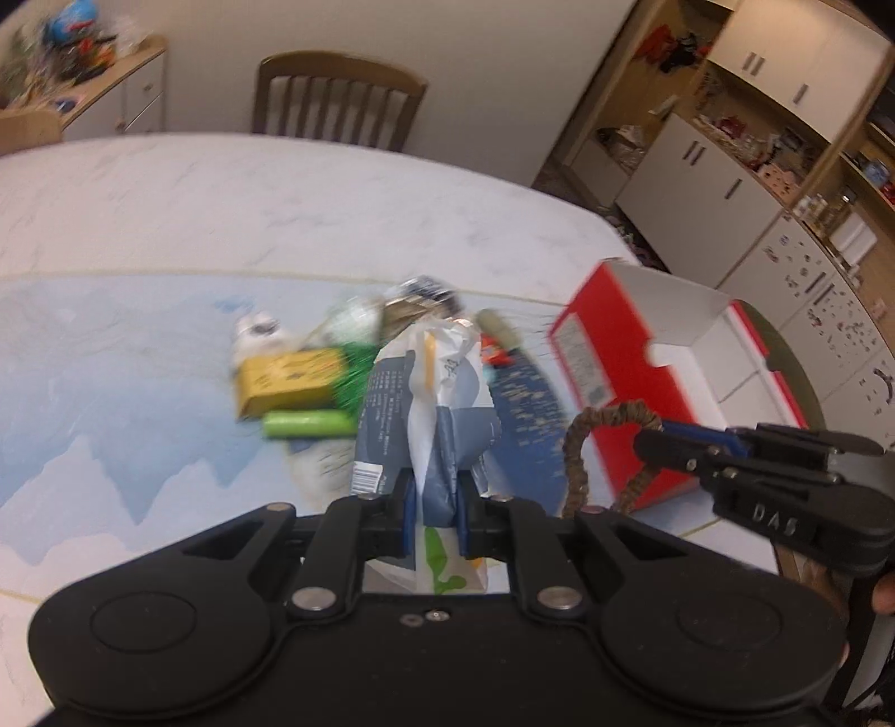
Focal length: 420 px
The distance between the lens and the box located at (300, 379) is 26 centimetres.
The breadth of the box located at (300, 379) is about 4 centimetres.
